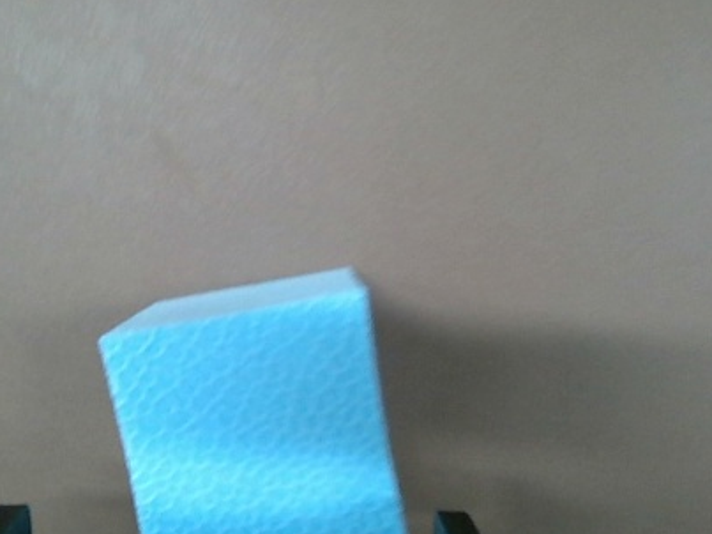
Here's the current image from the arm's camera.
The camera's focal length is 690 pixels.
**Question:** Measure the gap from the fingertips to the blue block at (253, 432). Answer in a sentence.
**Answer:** The separation between the fingertips and the blue block at (253, 432) measures 3.0 centimeters.

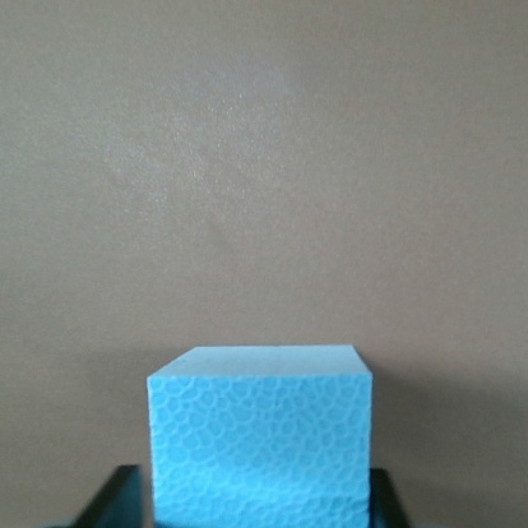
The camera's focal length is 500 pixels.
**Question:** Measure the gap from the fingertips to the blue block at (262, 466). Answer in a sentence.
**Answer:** The separation between the fingertips and the blue block at (262, 466) measures 3.8 centimeters.

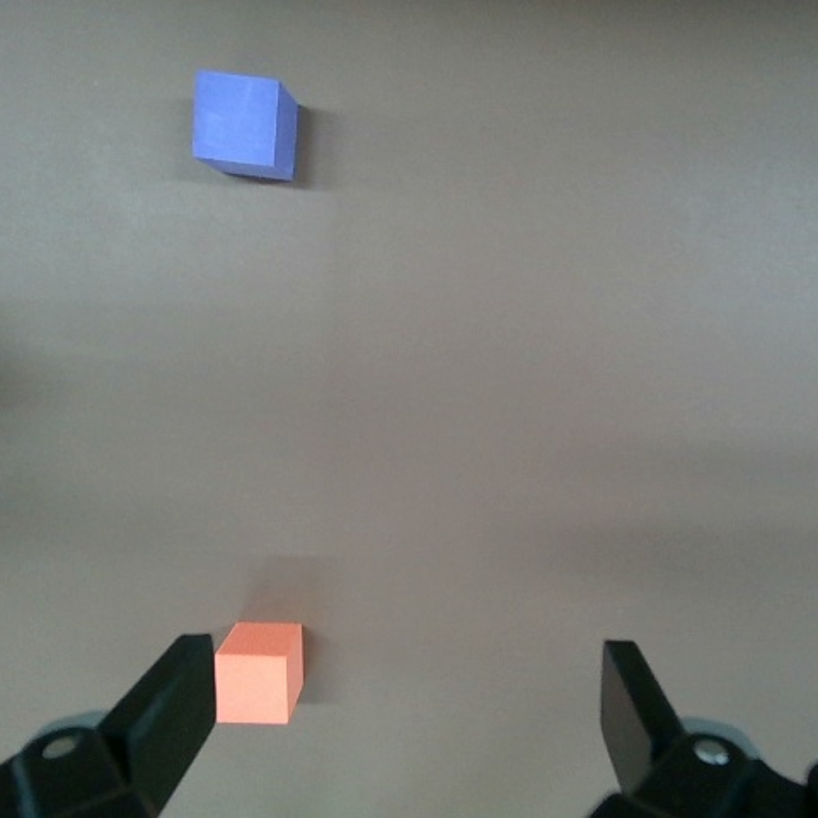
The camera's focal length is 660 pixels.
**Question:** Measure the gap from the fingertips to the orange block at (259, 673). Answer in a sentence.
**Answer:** The separation between the fingertips and the orange block at (259, 673) measures 44.4 centimeters.

